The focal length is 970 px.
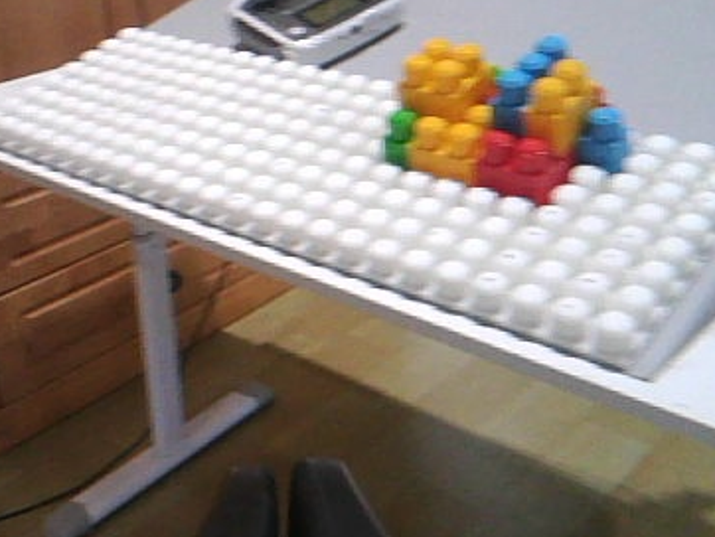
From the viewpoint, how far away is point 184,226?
34.67 inches

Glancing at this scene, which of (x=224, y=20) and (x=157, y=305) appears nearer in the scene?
(x=224, y=20)

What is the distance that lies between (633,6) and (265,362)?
1.049 metres

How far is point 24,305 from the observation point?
5.082ft

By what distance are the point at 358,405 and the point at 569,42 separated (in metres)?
0.910

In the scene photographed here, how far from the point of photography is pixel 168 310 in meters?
1.462

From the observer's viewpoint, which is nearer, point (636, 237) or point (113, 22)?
point (636, 237)

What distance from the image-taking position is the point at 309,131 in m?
0.933

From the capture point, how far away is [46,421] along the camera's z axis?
1653 mm

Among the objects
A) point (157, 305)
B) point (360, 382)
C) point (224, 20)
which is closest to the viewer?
point (224, 20)

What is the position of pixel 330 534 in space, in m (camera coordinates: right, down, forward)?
(-0.003, 0.026, 0.097)

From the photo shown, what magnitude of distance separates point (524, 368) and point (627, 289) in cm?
9.2

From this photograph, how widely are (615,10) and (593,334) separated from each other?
497 millimetres

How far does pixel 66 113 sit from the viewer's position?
1047 millimetres

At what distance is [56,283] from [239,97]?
716 mm

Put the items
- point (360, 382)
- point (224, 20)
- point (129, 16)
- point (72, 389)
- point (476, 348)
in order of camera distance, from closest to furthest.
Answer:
1. point (476, 348)
2. point (224, 20)
3. point (129, 16)
4. point (72, 389)
5. point (360, 382)

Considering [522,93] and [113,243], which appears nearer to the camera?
[522,93]

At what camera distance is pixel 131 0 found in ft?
5.106

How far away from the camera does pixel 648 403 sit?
64.3cm

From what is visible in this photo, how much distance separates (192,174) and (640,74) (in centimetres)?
43.0

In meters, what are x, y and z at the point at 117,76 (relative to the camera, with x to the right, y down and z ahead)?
(-0.271, -0.218, 1.095)

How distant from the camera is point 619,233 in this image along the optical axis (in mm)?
751

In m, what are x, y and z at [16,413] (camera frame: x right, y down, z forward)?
(-0.569, 0.244, 1.599)
